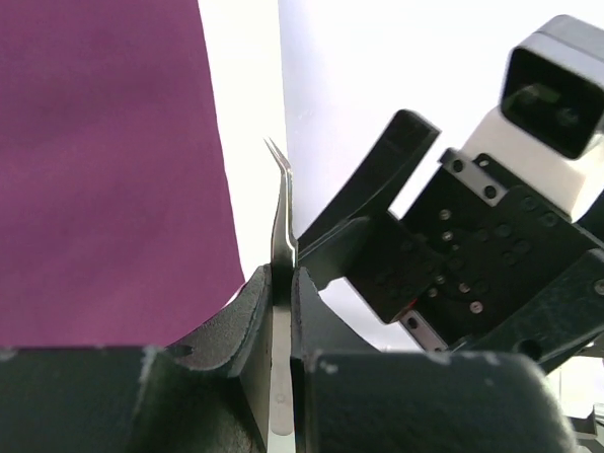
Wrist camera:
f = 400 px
### how far away is the spot at pixel 520,74 from the camera in this shot
Answer in inches. Leave out the unit.
6.3

### what depth is the spot at pixel 553,261 at
Answer in inches. Leave out the unit.
6.3

### Depth check: which is nearer the camera, the spot at pixel 56,99 or the spot at pixel 580,34?
spot at pixel 580,34

### Checking: how far is the spot at pixel 540,268 from my camera right now? Answer in inches. Leave out the unit.
6.4

### the depth at the spot at pixel 309,92? Answer in inches. Leave out the unit.
29.8

### Tell me the distance between the camera and the spot at pixel 537,20. Answer in inches. Leave out the unit.
23.4

